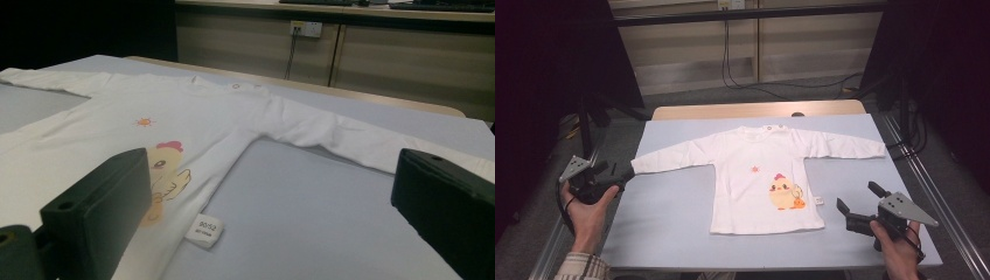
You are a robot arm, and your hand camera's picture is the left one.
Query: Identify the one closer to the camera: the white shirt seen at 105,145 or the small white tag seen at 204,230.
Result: the small white tag
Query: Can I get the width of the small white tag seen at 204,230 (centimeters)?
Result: 2.2 cm
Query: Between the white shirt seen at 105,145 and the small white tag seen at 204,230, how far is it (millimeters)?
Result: 169 mm
